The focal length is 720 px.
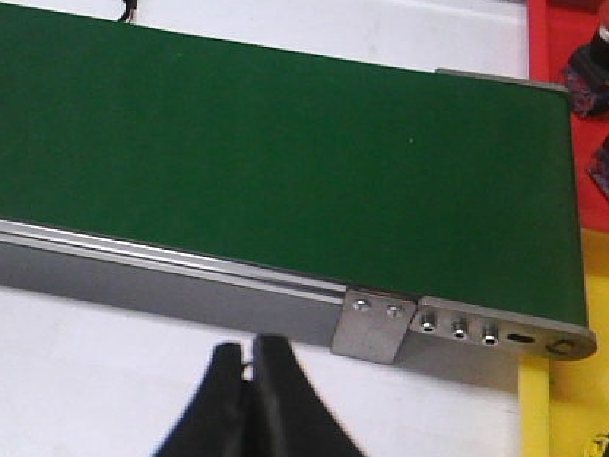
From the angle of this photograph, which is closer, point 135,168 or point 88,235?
point 88,235

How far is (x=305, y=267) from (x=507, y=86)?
170 millimetres

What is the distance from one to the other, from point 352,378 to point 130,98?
0.633ft

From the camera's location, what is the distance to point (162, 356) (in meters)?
0.381

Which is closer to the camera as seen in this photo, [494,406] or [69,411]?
[69,411]

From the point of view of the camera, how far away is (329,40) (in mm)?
529

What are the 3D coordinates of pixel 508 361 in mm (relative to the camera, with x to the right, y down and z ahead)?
(108, 70, 397)

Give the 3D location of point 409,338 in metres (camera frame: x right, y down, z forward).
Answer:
(0.056, 0.058, 0.395)

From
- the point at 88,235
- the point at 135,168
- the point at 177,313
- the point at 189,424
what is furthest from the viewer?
the point at 177,313

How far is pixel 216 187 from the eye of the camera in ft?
1.182

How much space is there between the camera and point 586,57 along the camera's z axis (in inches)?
18.80

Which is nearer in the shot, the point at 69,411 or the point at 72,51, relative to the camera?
the point at 69,411

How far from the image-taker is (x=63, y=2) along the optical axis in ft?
1.730

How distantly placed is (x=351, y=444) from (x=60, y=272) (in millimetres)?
312

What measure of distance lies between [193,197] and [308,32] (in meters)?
0.226

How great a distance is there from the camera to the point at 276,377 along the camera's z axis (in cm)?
9.9

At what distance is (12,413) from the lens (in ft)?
1.167

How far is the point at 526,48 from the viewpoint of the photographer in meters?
0.539

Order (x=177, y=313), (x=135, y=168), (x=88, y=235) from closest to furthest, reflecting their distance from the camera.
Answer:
(x=88, y=235) → (x=135, y=168) → (x=177, y=313)

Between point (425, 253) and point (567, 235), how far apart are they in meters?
0.071

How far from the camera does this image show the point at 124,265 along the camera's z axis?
350 mm

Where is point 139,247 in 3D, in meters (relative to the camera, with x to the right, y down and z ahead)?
(-0.079, 0.009, 0.338)

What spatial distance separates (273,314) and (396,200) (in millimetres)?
85
